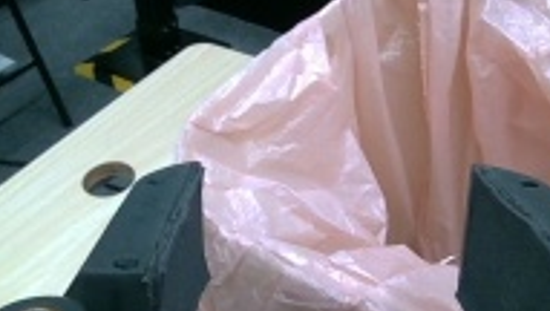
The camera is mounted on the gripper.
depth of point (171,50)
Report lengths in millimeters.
1865 mm
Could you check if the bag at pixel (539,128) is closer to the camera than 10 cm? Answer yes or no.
no
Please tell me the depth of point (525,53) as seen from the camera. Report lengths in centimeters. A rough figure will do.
21 cm
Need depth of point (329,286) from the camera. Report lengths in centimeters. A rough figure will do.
11 cm
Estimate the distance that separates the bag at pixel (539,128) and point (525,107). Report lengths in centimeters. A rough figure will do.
1 cm
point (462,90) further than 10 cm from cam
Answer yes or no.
yes
